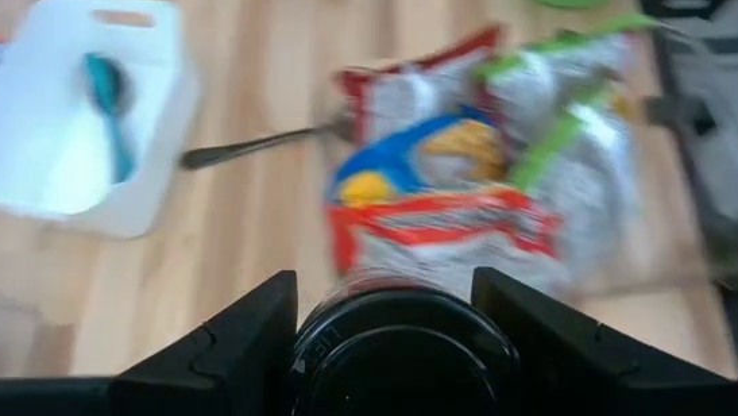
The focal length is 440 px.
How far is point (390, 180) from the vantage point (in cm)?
26.1

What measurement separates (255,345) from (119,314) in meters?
0.337

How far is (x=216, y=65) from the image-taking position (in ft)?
1.432

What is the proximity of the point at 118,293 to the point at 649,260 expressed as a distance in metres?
0.427

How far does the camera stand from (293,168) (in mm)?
389

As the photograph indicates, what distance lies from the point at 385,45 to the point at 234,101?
15.9cm

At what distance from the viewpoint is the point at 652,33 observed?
425 mm

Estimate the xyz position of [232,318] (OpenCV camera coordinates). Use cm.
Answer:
(-2.4, 1.9, 7.5)

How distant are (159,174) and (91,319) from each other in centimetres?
13.1

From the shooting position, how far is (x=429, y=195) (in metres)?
0.224

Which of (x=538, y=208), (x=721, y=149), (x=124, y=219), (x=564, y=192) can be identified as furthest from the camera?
(x=721, y=149)

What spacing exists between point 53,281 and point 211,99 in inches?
8.42

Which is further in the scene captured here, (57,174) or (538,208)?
(57,174)

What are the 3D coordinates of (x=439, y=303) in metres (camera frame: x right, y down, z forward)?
(0.011, 0.016, 0.072)

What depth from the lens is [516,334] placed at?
85 millimetres

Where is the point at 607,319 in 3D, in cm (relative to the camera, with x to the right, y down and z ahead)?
(17.7, 8.3, 33.0)

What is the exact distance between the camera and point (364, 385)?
0.226 feet

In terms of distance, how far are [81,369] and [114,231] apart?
111 millimetres

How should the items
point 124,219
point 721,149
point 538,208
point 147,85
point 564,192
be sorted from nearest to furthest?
point 538,208 < point 564,192 < point 124,219 < point 721,149 < point 147,85

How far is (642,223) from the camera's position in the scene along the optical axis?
13.98 inches

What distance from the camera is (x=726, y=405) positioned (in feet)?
0.146

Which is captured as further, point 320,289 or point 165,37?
point 165,37

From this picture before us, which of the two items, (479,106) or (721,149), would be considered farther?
(721,149)
